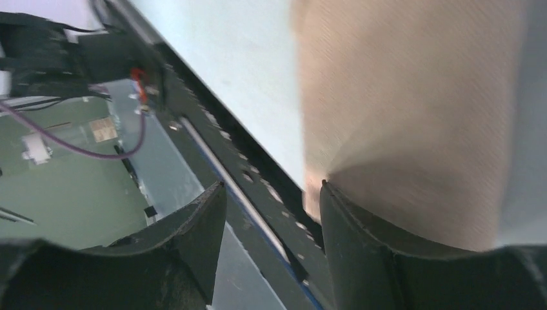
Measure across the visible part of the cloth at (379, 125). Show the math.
True size ≈ 10.1 cm
Endpoints: (304, 125), (511, 125)
Apparent size = 511 - 304 = 207 px
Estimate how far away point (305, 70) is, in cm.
15.8
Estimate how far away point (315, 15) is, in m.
0.14
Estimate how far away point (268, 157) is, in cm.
22.9
